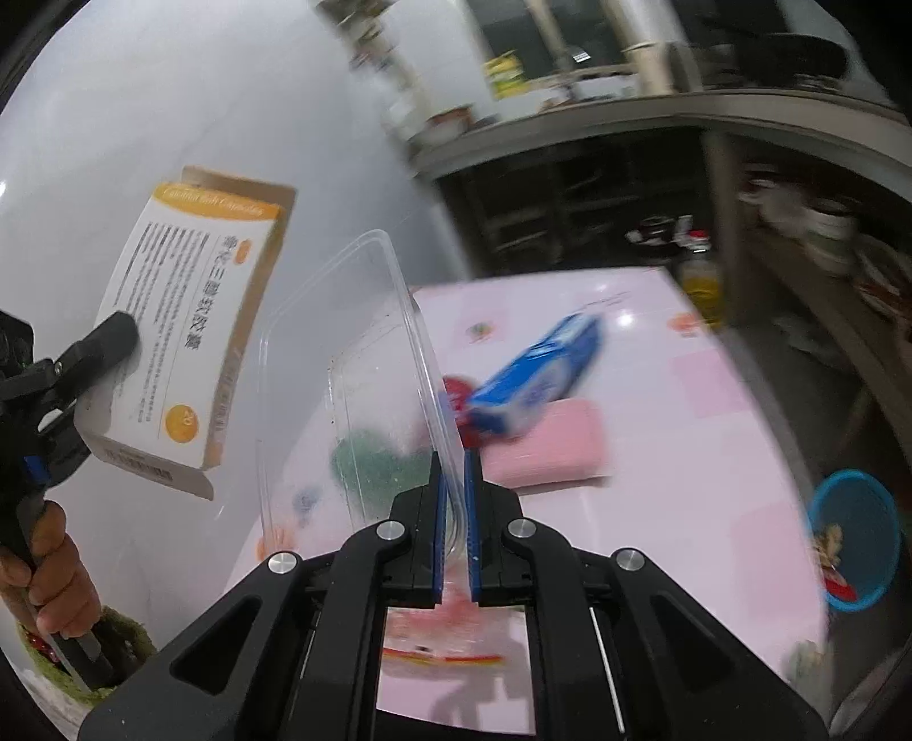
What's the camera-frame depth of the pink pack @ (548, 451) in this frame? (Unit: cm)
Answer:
28.5cm from the camera.
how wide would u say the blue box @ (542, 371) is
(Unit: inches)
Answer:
Probably around 2.3in.
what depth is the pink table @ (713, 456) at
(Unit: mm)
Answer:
About 236mm from the camera.
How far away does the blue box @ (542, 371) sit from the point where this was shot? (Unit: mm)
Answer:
I'd say 321mm.
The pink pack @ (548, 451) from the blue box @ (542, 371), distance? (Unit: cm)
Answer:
Roughly 7.7cm in a straight line.
